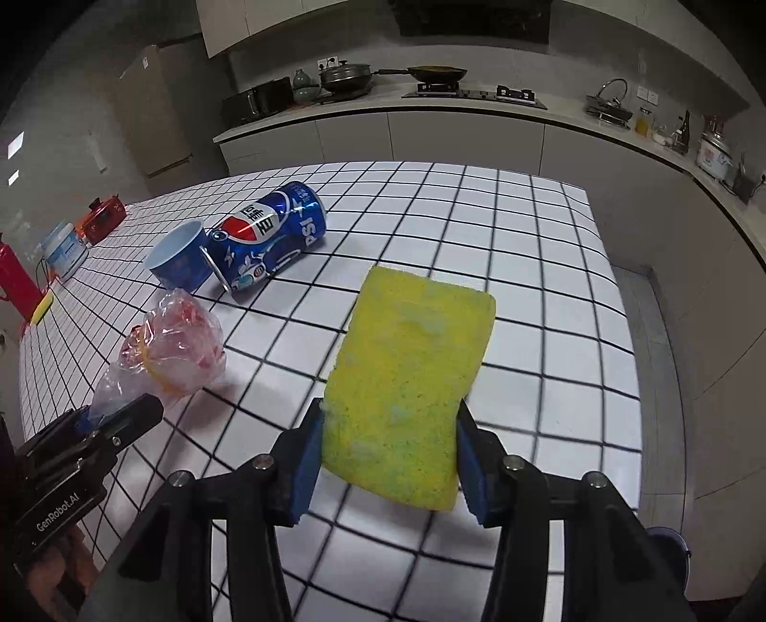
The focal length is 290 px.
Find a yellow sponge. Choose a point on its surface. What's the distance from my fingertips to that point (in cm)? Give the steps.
Where the fingertips would meet: pixel (387, 410), depth ~ 12.9 cm
Yellow sponge: pixel (407, 378), depth ~ 11.1 cm
Forward = object depth - fingertip depth = 11.1 - 12.9 = -1.8 cm
Right of the fingertips ~ 0.7 cm
Down from the fingertips ~ -1.8 cm
Total distance = sqrt(forward**2 + right**2 + down**2) = sqrt((-1.8)**2 + 0.7**2 + (-1.8)**2) = 2.6 cm
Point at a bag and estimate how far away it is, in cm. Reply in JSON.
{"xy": [172, 353], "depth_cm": 12.9}
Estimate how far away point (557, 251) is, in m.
0.231
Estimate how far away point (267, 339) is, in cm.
20.8
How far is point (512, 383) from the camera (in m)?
0.163
